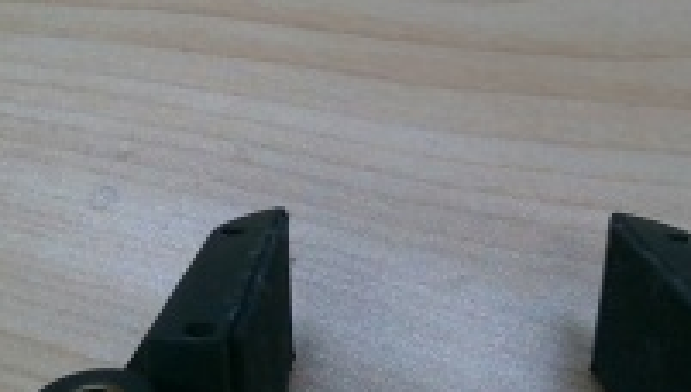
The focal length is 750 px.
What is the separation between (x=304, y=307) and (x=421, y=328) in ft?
0.062

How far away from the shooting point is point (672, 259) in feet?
0.270

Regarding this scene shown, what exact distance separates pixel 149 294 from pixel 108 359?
0.012 metres

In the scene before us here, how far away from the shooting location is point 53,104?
142mm

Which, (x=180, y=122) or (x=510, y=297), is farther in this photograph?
(x=180, y=122)

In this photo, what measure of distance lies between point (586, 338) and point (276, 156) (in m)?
0.062

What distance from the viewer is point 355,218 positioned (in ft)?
0.420

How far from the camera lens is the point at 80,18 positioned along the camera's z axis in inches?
6.07

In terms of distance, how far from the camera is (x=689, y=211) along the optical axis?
12.7cm

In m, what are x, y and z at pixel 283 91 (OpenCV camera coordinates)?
(-0.011, -0.020, 0.143)

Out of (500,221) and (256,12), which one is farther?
(256,12)

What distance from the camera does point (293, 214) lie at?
0.129 m

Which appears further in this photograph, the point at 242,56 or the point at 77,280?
the point at 242,56

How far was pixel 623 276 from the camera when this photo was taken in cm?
8.9

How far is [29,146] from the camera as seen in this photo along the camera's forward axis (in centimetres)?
13.7

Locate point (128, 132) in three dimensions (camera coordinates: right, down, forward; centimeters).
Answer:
(-3.9, -1.1, 13.9)

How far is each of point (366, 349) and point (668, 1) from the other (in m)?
0.099

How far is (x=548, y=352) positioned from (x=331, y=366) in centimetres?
3.4

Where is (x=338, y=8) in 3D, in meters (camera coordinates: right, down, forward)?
(-0.001, -0.038, 0.155)

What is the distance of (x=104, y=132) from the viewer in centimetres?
13.9

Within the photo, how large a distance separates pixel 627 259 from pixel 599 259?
36 millimetres
